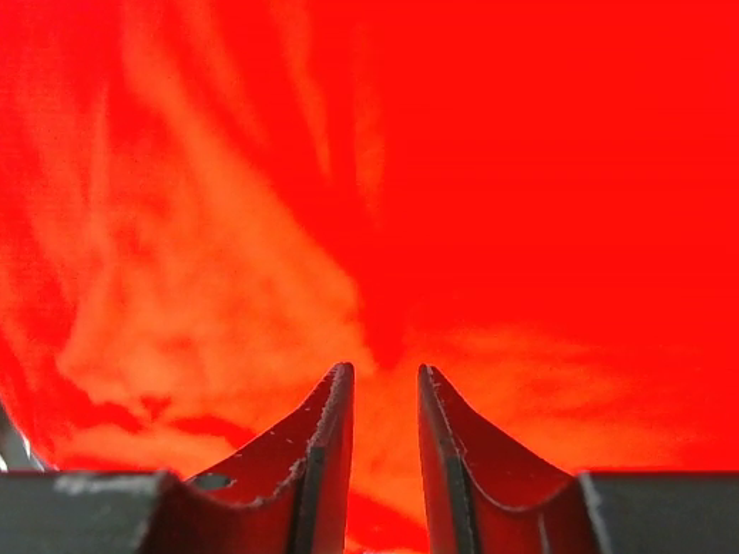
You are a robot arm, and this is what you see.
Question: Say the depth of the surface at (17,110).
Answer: 24.5 centimetres

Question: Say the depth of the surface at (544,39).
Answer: 15.8 centimetres

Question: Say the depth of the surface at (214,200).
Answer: 21.9 centimetres

